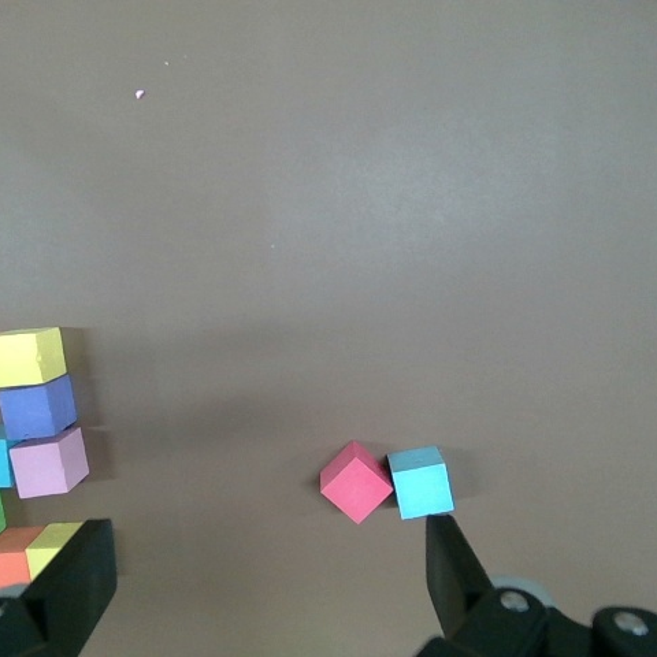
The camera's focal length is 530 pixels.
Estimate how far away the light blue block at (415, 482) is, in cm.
59.5
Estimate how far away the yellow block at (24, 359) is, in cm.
58.8
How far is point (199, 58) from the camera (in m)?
0.598
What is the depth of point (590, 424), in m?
0.639
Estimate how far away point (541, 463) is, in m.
0.648
